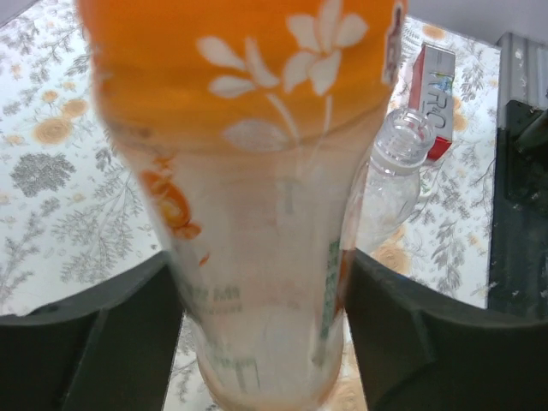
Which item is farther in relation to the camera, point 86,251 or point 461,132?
point 461,132

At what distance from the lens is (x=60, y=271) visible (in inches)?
12.34

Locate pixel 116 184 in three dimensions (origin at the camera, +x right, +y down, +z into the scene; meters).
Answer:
(-0.164, -0.026, 0.365)

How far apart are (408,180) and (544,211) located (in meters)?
0.366

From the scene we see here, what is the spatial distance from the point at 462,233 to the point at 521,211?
101 millimetres

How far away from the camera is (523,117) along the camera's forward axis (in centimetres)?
50.1

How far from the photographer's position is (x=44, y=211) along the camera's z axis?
0.340 meters

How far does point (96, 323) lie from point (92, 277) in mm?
279

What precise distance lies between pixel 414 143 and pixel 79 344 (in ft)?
0.524

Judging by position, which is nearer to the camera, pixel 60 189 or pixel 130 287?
pixel 130 287

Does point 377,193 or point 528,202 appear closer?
point 377,193

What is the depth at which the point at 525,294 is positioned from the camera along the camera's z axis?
0.365 metres

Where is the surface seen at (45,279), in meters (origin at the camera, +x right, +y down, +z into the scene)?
(-0.206, 0.066, 0.308)

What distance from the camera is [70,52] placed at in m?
0.455

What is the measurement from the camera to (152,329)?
0.097 m

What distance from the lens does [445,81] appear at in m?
0.461

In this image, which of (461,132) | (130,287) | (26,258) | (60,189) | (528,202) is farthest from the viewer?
(461,132)

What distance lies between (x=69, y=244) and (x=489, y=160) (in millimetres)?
524

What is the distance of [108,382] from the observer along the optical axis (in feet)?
0.244

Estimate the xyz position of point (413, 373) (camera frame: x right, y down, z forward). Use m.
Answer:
(0.032, 0.036, 0.073)

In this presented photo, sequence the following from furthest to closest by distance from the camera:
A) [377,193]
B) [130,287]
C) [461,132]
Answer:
1. [461,132]
2. [377,193]
3. [130,287]

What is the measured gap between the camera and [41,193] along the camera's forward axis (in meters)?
0.350

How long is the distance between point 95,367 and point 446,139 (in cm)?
43.8
